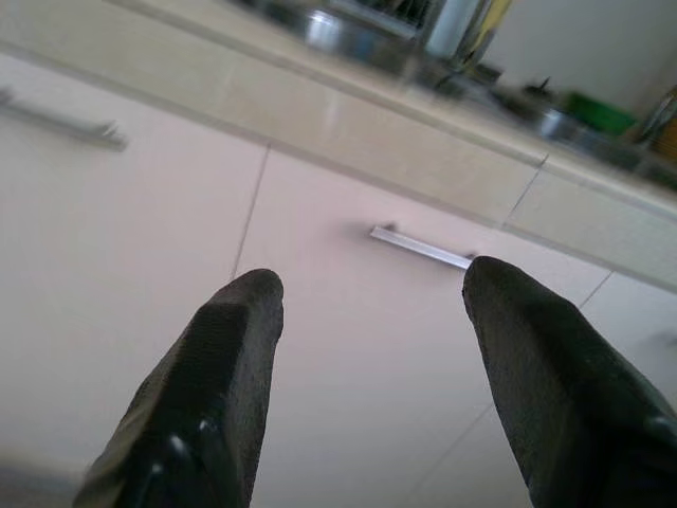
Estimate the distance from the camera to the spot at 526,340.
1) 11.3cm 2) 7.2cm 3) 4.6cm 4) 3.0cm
2) 7.2cm
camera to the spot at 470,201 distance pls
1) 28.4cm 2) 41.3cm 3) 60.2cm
2) 41.3cm
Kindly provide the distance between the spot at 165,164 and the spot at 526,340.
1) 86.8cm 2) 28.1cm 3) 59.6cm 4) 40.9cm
4) 40.9cm
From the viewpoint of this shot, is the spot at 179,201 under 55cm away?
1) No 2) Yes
2) Yes
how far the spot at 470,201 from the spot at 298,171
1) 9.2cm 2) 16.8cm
2) 16.8cm
